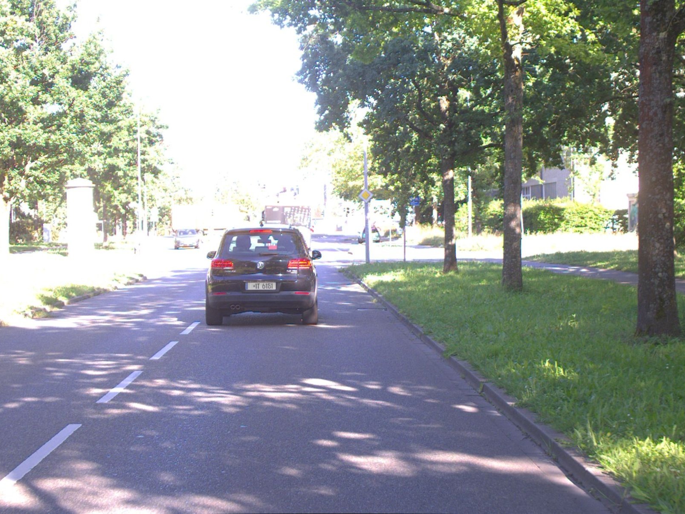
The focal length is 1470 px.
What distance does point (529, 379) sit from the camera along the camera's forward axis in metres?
13.2

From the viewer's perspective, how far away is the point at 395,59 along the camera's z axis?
3767 centimetres

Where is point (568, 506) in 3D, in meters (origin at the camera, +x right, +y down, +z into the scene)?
(1.26, 1.38, 8.17)

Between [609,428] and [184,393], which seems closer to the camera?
[609,428]

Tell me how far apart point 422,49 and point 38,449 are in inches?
1106

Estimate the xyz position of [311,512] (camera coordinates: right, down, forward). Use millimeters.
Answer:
(-171, 1373, 7964)

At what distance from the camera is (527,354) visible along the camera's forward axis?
15377 millimetres

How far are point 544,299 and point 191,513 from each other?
62.9ft

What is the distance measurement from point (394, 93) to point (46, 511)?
31.4 m

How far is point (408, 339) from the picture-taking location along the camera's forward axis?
816 inches

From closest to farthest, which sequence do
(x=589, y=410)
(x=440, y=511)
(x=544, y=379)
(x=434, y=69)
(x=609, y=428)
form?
(x=440, y=511) → (x=609, y=428) → (x=589, y=410) → (x=544, y=379) → (x=434, y=69)

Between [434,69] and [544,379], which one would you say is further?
[434,69]

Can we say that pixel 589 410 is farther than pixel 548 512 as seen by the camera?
Yes

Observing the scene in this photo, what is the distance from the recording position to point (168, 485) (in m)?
8.81

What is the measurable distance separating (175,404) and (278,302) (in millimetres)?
10134

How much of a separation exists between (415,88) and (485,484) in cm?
2841

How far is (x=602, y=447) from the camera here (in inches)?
366

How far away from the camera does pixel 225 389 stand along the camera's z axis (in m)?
14.2

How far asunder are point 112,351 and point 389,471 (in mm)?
9914

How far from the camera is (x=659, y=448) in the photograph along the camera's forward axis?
8983 millimetres

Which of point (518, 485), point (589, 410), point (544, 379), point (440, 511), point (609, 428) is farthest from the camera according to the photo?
point (544, 379)

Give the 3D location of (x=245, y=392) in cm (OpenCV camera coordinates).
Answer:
(-92, 127, 1378)

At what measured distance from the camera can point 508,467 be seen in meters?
9.53
